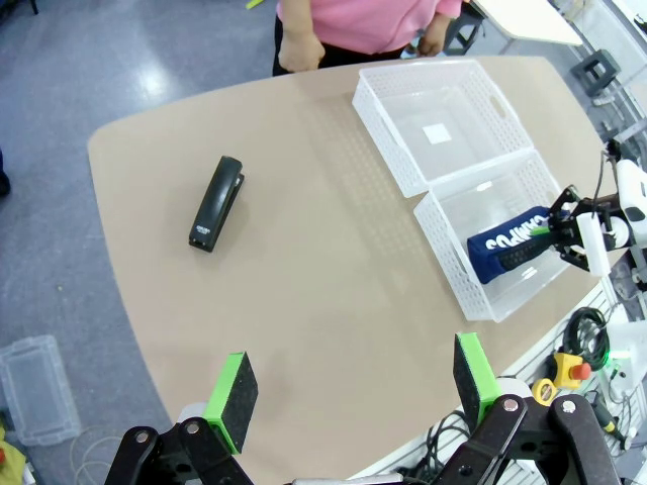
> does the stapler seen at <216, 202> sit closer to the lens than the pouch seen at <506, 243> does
Yes
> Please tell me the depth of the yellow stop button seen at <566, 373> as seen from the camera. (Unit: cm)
65 centimeters
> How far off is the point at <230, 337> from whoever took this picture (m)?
0.44 meters
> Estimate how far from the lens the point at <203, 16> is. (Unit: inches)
68 inches
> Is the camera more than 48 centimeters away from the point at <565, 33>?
Yes
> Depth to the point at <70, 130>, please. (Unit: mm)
1336 millimeters
